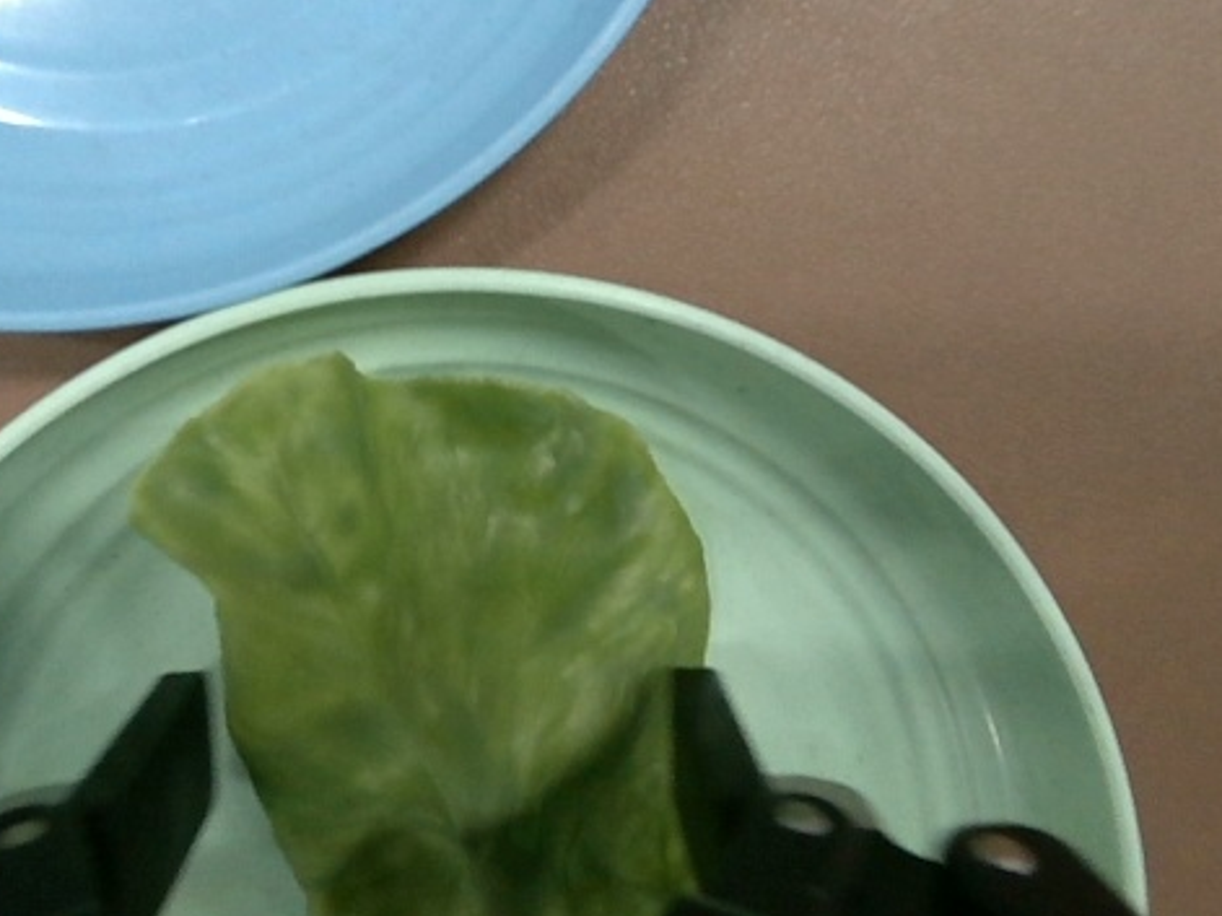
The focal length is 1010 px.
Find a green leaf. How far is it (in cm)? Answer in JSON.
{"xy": [452, 564], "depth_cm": 14.0}
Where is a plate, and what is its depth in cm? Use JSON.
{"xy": [81, 19], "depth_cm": 15.2}
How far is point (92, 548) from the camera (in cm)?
14.8
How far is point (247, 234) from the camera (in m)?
0.140
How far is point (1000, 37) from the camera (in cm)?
16.2
